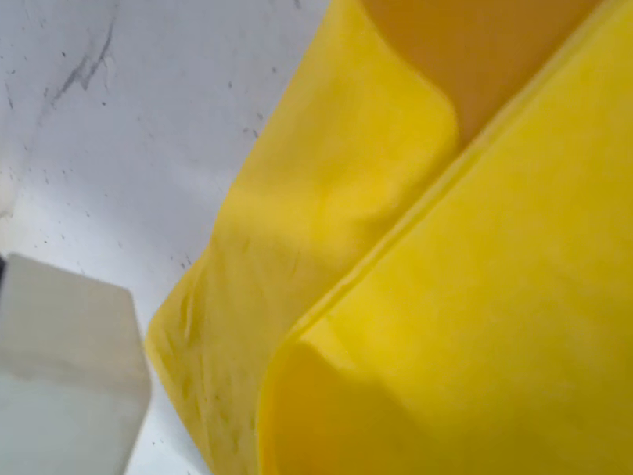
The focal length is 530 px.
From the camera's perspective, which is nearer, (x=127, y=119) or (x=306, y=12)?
(x=306, y=12)

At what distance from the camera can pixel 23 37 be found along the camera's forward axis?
187 millimetres

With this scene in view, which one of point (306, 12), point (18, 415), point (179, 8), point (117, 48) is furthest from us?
point (117, 48)

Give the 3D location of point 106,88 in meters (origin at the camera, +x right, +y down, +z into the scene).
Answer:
(-0.062, -0.041, 0.154)

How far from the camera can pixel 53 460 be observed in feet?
0.195

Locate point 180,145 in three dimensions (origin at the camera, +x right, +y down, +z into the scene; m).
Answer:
(-0.035, -0.022, 0.135)

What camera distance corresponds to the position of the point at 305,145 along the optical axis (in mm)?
103

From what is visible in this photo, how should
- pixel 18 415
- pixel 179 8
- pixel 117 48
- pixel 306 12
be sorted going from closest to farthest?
pixel 18 415 < pixel 306 12 < pixel 179 8 < pixel 117 48

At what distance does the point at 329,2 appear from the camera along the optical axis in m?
0.090

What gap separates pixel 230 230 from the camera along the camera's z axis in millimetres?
128

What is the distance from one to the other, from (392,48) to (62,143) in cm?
15.0

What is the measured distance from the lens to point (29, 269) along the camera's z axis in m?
0.075

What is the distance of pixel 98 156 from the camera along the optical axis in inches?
6.72

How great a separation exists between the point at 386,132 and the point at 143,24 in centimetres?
7.8

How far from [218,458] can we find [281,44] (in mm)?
113

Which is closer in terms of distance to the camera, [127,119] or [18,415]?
[18,415]

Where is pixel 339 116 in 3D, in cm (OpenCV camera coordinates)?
(0.4, -2.0, 9.5)

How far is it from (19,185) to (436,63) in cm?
22.5

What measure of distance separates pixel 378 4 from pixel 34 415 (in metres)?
0.069

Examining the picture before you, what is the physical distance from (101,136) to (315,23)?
0.099 m

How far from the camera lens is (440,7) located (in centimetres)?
7.4

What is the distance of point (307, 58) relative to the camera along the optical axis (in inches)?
3.81
